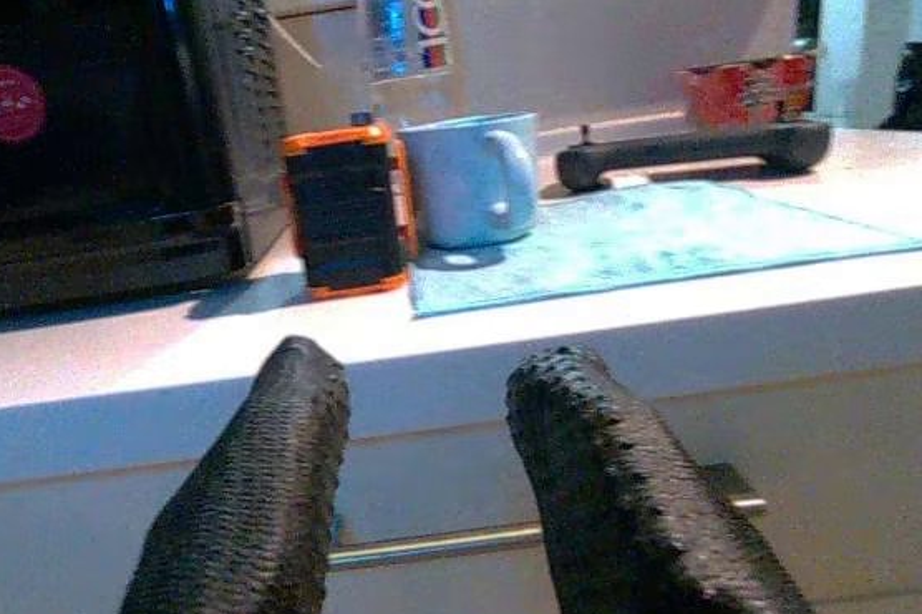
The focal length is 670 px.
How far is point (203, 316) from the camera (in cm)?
36.8
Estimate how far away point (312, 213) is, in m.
0.35
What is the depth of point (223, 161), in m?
0.40
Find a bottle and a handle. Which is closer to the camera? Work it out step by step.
Bottle: pixel (403, 17), depth ≈ 61.4 cm
Handle: pixel (514, 155), depth ≈ 38.1 cm
Depths: 38.1 < 61.4
Closer to the camera: handle
